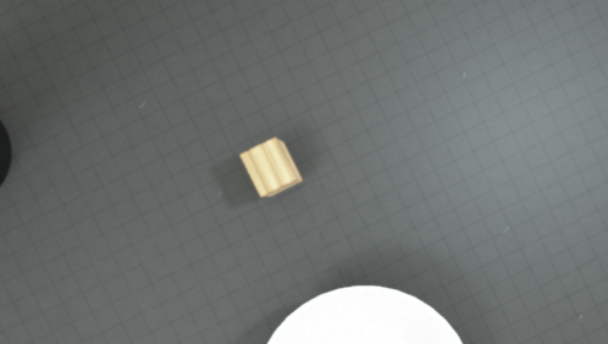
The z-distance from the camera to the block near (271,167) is 13.7 inches.
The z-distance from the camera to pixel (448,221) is 14.6 inches.
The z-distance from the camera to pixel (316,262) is 15.1 inches.
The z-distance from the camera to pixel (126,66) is 16.1 inches.
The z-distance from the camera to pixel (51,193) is 16.3 inches.
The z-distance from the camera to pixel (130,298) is 15.8 inches.
